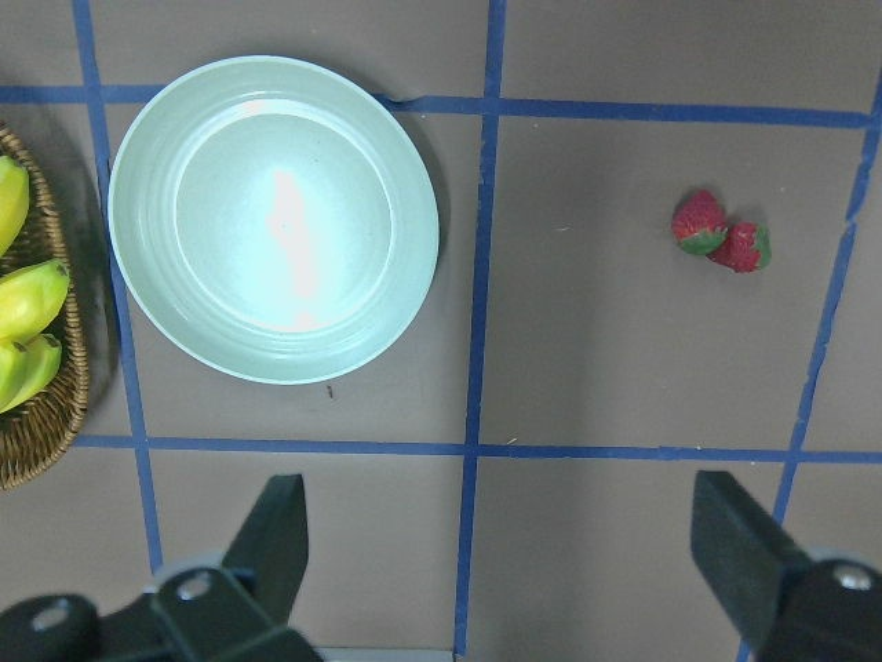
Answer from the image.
If a grasp were aimed at the exact centre of this view, on which side of the plate at (x=273, y=210) would the gripper close, right or left?
Options: left | right

right

Suppose the image is cut in two down the middle and only the right piece is saved. Is the plate at (x=273, y=210) in the saved piece?
Options: no | yes

no

